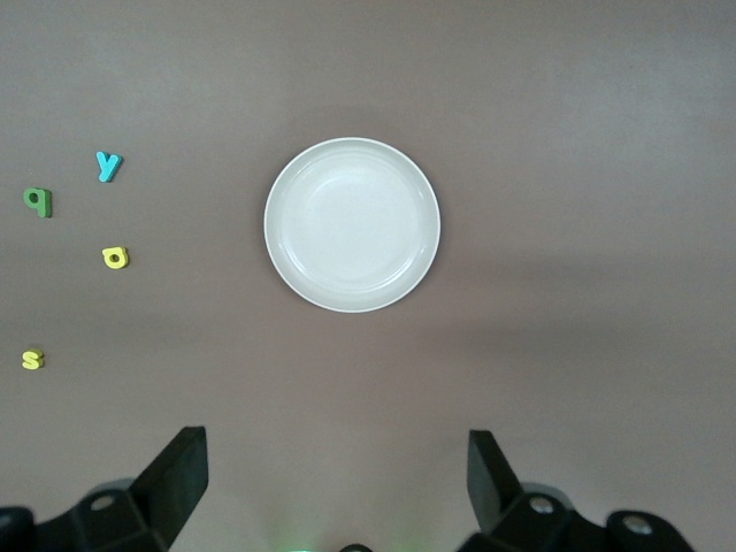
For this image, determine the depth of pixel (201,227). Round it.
0.52 m.
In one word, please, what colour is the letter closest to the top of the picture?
Blue
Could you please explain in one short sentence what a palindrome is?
A palindrome is a word or phrase that reads the same forwards and backwards.
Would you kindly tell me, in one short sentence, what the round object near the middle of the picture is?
It is a plain white plate.
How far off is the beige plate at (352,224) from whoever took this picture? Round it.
It's about 0.52 m away.
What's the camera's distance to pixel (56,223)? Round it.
It's about 0.52 m away.
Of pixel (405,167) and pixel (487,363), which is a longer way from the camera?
Pixel (487,363) lies farther out.
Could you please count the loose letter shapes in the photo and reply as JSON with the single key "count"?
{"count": 4}
